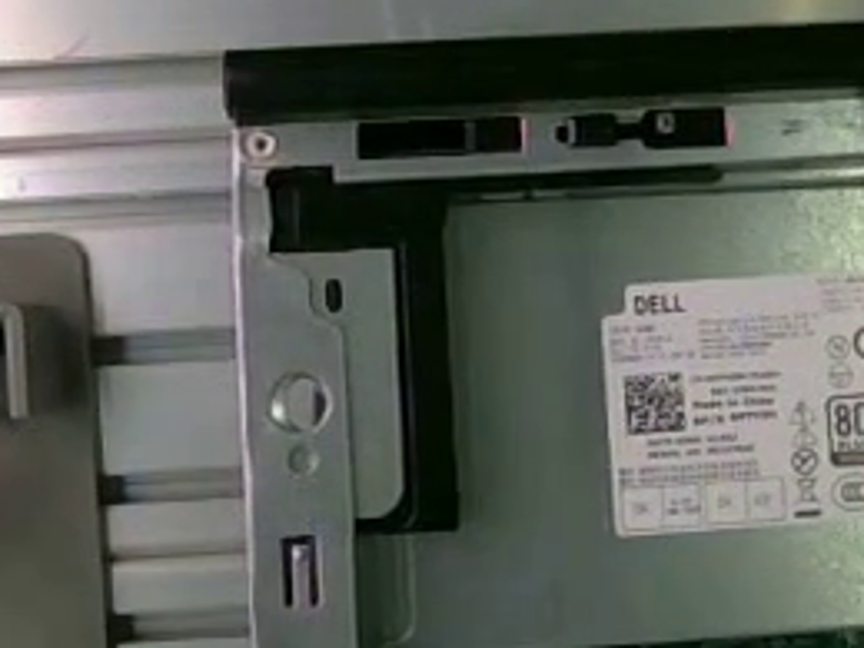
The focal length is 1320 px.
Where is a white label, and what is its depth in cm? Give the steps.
Pixel: (775, 400)
Edge pixels: (821, 276), (837, 511)
Size in pixels = √((837 - 821)² + (511 - 276)²) = 236 px
Actual size ≈ 4.0 cm
Distance from the camera = focal length · actual size / size in pixels = 1320 · 4.0 / 236 = 22.4 cm
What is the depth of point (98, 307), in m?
0.378
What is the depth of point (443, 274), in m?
0.212
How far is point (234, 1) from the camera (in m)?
0.381
